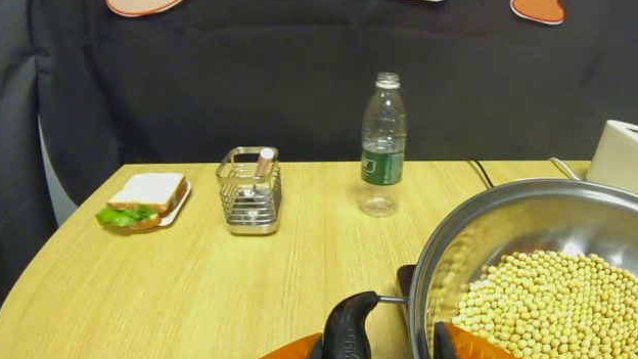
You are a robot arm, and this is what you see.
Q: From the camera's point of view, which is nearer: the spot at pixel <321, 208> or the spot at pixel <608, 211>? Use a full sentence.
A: Checking the spot at pixel <321, 208> against the spot at pixel <608, 211>, the one with less depth is the spot at pixel <608, 211>.
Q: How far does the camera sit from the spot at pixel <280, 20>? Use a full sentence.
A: Relative to the camera, the spot at pixel <280, 20> sits at a depth of 23.0 inches.
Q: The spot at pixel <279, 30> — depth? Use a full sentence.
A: The spot at pixel <279, 30> appears at a camera distance of 23.4 inches.
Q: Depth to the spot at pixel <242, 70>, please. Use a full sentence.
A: The z-distance from the camera to the spot at pixel <242, 70> is 25.4 inches.
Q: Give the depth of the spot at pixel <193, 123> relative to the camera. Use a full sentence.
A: The estimated depth of the spot at pixel <193, 123> from the camera is 28.2 inches.
